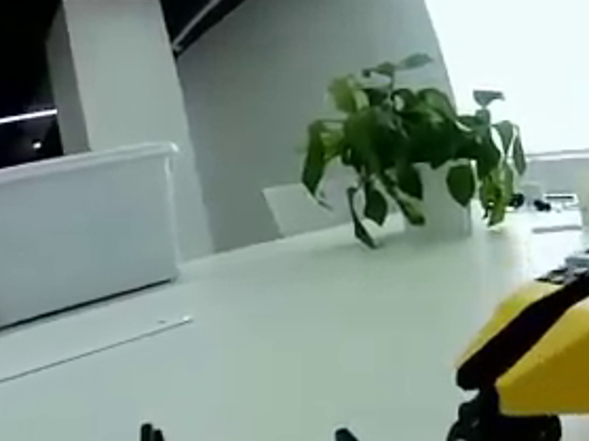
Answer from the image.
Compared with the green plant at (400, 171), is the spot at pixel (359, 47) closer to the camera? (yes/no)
No.
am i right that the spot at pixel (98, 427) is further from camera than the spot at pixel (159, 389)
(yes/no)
No.
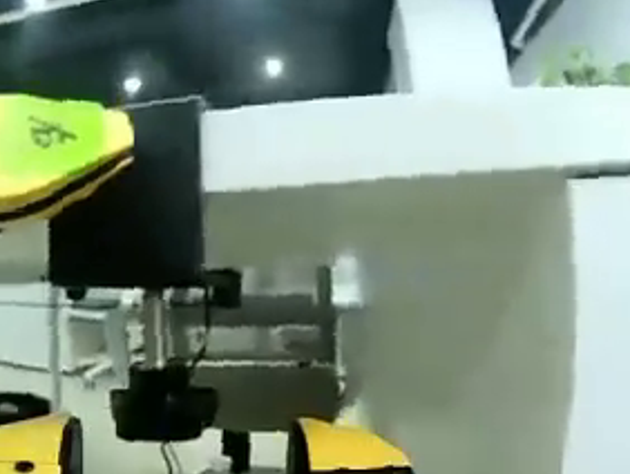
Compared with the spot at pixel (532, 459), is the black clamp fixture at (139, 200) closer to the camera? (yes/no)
Yes.
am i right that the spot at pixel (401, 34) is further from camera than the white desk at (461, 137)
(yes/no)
Yes.
